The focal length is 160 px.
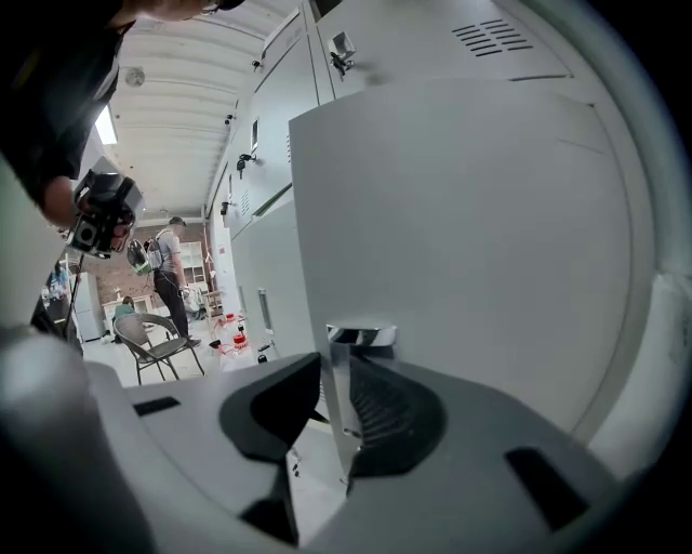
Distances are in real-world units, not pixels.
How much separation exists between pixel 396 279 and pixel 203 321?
3.826 metres

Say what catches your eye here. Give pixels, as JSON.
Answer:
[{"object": "locker door", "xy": [455, 239]}]

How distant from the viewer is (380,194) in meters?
0.093

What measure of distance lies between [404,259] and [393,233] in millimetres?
17

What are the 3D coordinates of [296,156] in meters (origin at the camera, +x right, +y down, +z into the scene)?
(-0.034, -0.093, 0.109)

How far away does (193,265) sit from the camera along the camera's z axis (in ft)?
10.598

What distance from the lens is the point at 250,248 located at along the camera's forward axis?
0.357 m

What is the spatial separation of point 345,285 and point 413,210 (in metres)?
0.061

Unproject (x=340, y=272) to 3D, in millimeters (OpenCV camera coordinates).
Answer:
(0, -2, 106)

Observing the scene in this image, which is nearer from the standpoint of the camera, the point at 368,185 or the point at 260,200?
the point at 368,185

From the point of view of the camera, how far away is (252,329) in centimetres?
52.3

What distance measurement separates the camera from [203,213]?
10.979ft

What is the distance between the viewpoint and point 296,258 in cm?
25.3

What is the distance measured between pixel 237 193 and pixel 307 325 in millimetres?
501

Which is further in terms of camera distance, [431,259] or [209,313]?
[209,313]

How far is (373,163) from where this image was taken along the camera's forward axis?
0.092 m

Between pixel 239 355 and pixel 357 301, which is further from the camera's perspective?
pixel 239 355

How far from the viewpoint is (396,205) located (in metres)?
0.089
